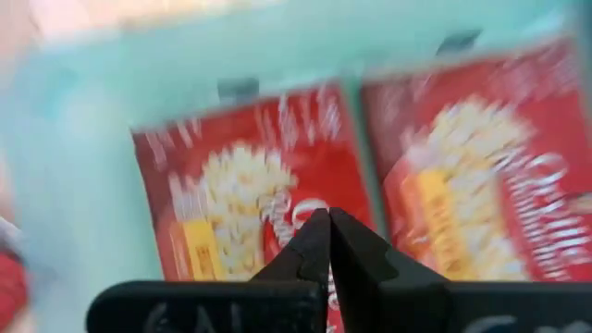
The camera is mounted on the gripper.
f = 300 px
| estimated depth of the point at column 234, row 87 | 16.6 cm |
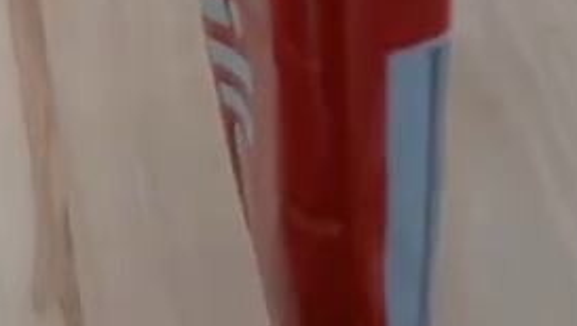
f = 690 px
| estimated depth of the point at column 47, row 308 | 16.9 cm |
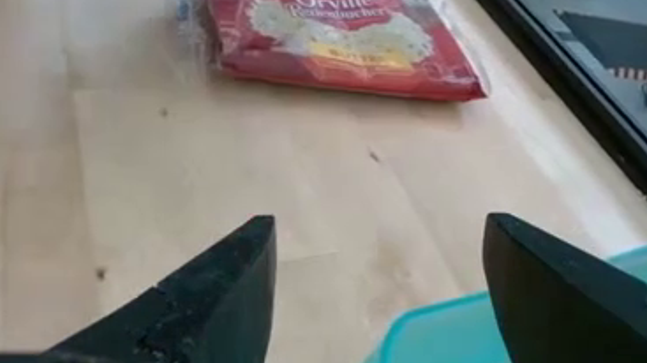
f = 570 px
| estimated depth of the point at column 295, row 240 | 22.9 cm |
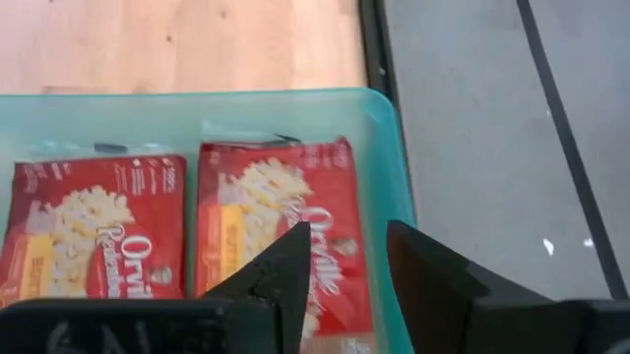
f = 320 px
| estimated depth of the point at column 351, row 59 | 28.3 cm |
